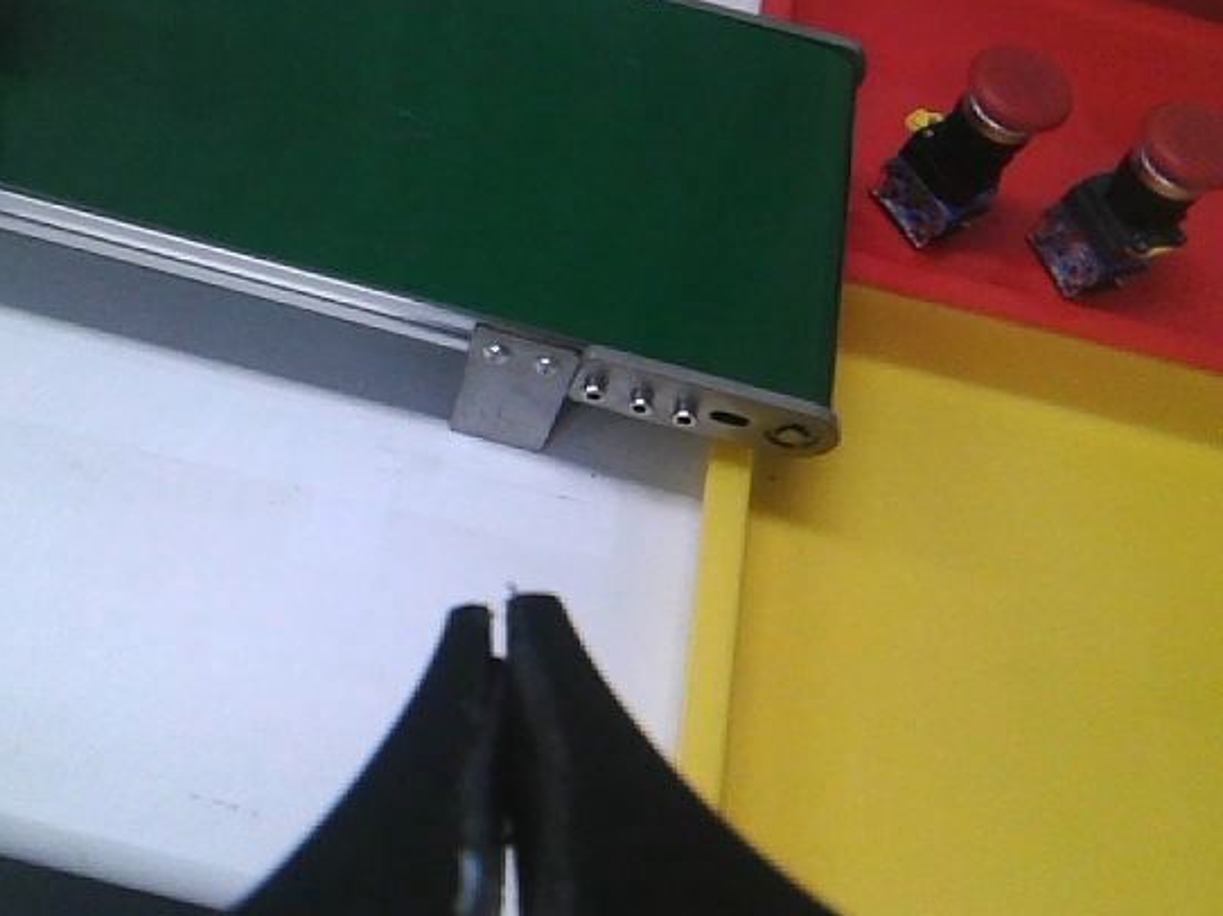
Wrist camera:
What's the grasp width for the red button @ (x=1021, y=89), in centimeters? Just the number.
3.7
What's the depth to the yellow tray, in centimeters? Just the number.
37.0
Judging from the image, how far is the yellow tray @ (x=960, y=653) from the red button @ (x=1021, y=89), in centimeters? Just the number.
19.6
